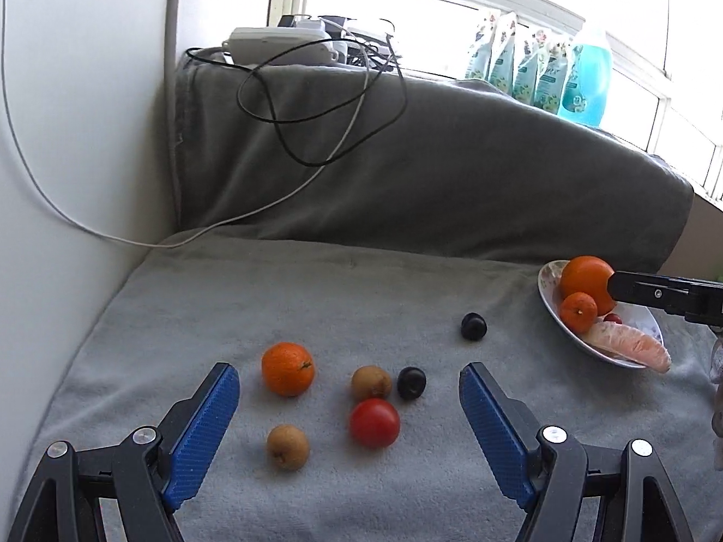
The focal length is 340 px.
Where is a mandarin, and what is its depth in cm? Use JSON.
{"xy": [287, 368], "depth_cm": 20.5}
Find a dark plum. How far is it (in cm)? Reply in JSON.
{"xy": [411, 382], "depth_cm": 22.3}
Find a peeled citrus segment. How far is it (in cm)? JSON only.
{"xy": [629, 345], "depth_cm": 24.1}
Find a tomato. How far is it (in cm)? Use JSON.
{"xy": [374, 423], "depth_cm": 18.7}
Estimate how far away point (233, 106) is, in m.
0.311
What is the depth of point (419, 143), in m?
0.343
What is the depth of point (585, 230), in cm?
39.8
